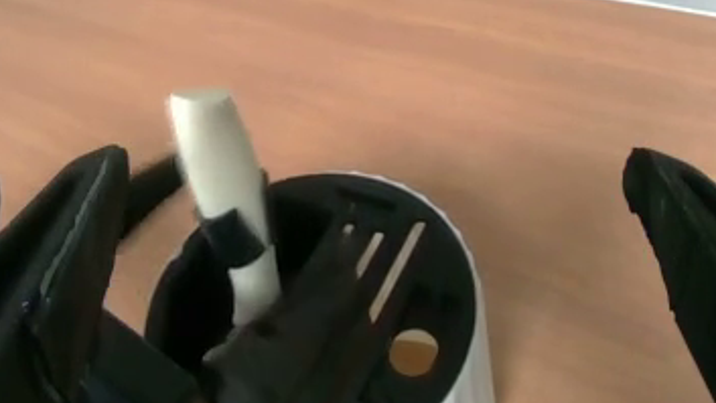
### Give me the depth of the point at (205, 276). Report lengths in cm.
~30.7 centimetres

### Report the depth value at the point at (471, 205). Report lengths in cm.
~56.7 centimetres

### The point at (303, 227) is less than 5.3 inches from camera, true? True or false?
False

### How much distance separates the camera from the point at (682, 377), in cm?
~44.8 centimetres

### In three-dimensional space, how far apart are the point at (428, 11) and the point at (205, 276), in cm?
~54.1 centimetres

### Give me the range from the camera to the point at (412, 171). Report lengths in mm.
~604 millimetres

